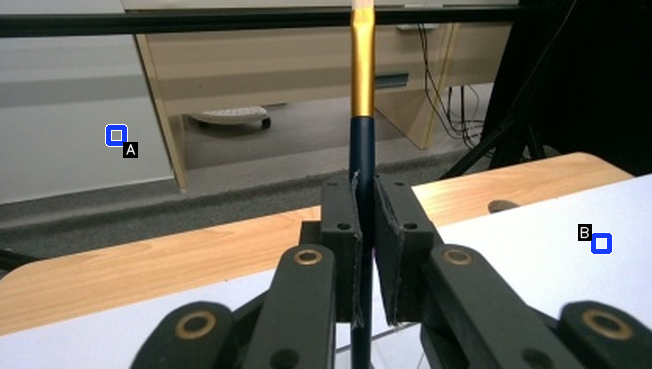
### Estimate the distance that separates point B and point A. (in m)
Roughly 1.293m.

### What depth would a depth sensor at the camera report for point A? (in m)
Roughly 1.140m.

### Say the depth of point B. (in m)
Roughly 0.359m.

